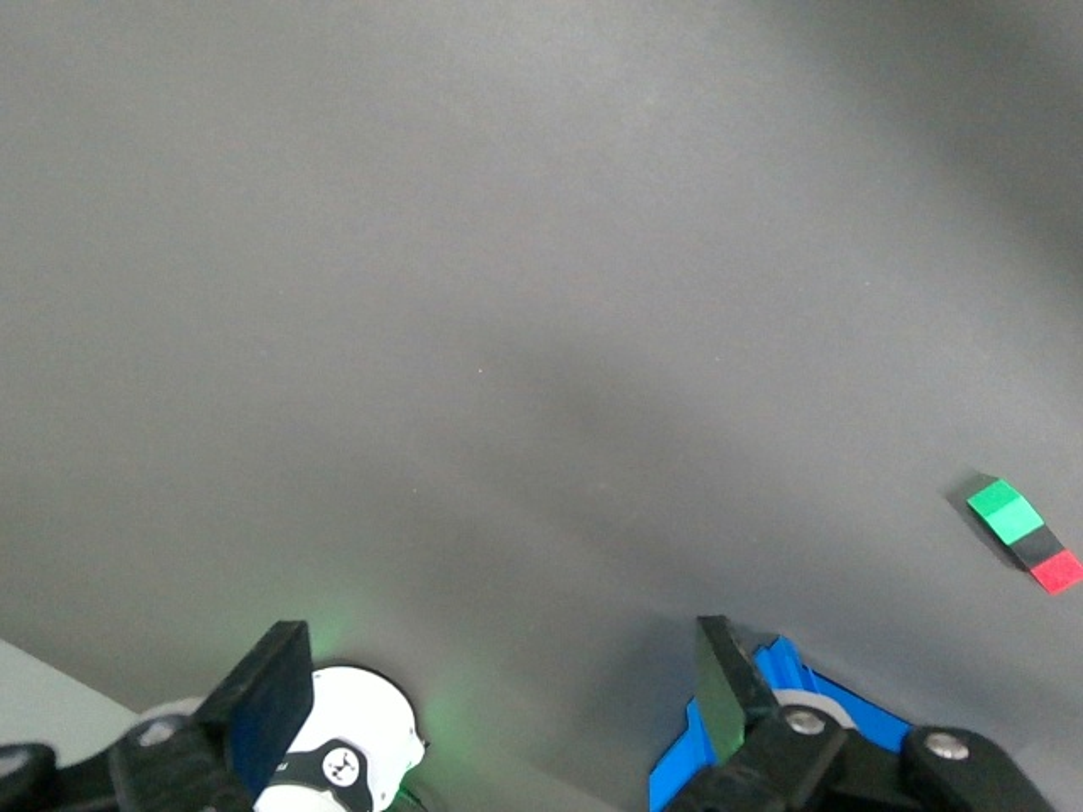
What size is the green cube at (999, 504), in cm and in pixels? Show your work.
True span: about 5.7 cm
Opposite edges: (985, 488), (1026, 534)
Span in pixels = sqrt((1026 - 985)^2 + (534 - 488)^2) = 62 px
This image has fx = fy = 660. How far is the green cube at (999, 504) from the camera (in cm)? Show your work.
Depth = focal length * true span / span in pixels = 660 * 5.7 / 62 = 60.7 cm
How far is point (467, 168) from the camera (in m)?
0.54
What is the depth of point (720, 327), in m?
0.57
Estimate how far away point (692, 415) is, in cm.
59.9
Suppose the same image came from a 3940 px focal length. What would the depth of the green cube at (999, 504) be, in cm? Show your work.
Depth = focal length * true span / span in pixels = 3940 * 5.7 / 62 = 362.2 cm
